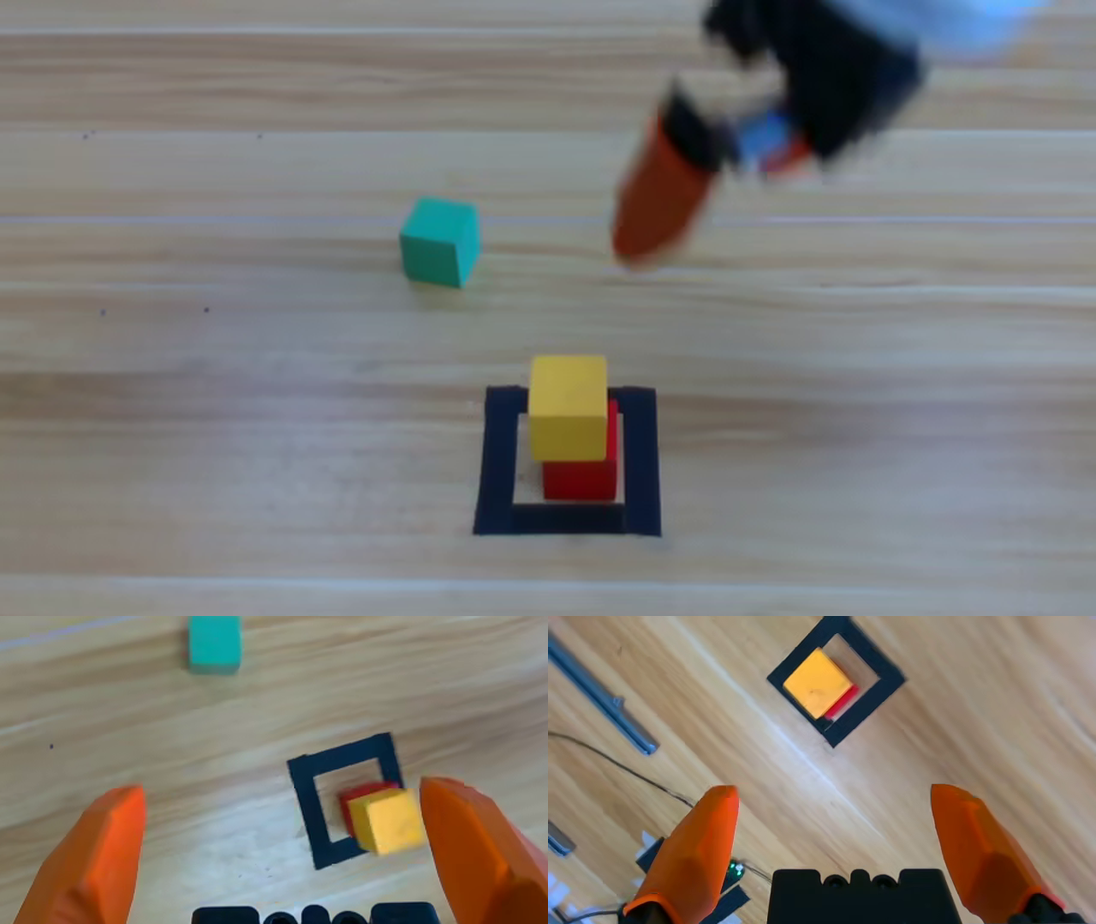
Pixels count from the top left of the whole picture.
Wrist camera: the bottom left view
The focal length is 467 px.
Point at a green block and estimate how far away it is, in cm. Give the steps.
Location: (215, 641)
Endpoints: (188, 643), (241, 643)
Size in pixels = 241 - 188 = 53 px
Physical size: about 4.1 cm
Distance = focal length * physical size / size in pixels = 467 * 4.1 / 53 = 36.1 cm
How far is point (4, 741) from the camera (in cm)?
37.8
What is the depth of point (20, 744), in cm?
38.0
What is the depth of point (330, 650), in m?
0.418
